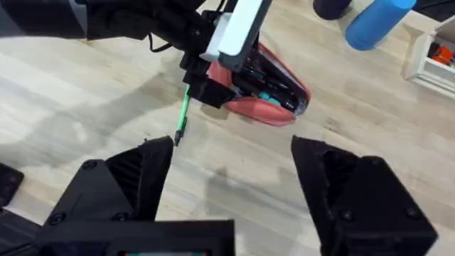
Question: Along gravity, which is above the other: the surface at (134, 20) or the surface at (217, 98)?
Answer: It's the surface at (134, 20).

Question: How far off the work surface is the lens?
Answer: It's 54.1 centimeters up.

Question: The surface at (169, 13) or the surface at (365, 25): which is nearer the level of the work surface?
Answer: The surface at (365, 25) is lower.

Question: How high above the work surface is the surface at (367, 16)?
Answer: It's 7.8 centimeters up.

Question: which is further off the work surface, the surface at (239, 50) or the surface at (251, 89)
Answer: It's the surface at (239, 50).

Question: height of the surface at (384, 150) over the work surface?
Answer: Its height is 0.0 centimeters.

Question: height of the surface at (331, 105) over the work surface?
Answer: Its height is 0.0 centimeters.

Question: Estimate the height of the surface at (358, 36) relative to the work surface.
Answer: It's 3.4 centimeters up.

